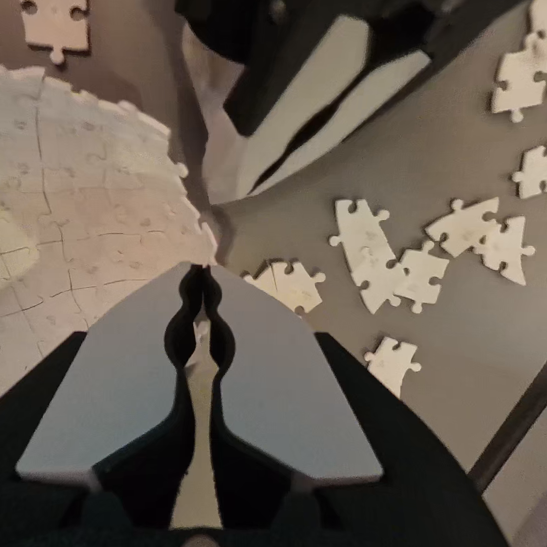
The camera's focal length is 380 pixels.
How far apart, point to point, are pixel x=448, y=27 and pixel x=163, y=522?
1) 15 cm
2) 28 cm
Answer:
2
Which sits closer to the camera, pixel x=448, y=27 or pixel x=50, y=38, in this frame?
1) pixel x=448, y=27
2) pixel x=50, y=38
Answer:
1
Is pixel x=163, y=522 in excess of 10 cm from the lens?
1) Yes
2) No
Answer:
1
Work out how far pixel x=7, y=335 is from pixel x=32, y=57.
1) 22 cm
2) 7 cm
3) 12 cm
Answer:
3
From this vantage point, how far off is pixel x=7, y=335?
1) 7 cm
2) 15 cm
Answer:
2
what is distance of pixel x=524, y=149 to the camera
1) 24 cm
2) 13 cm
Answer:
1
